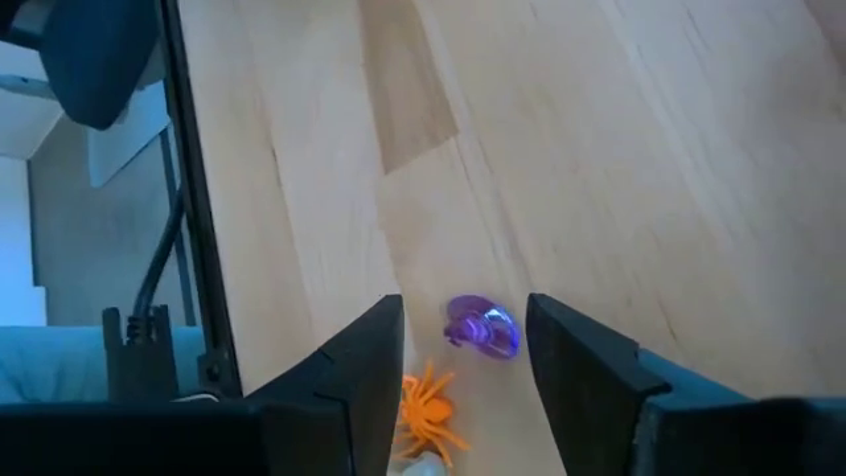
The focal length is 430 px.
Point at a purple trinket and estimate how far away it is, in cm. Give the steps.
Location: (481, 328)
Edge pixels: (476, 349), (491, 300)
Size in the image = sqrt((491 - 476)^2 + (349 - 300)^2) = 51 px
Actual size: about 1.5 cm
Distance from the camera = focal length * actual size / size in the image = 430 * 1.5 / 51 = 12.6 cm
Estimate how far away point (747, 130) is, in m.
0.095
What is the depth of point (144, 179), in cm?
196.4
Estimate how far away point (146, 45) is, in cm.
100.3
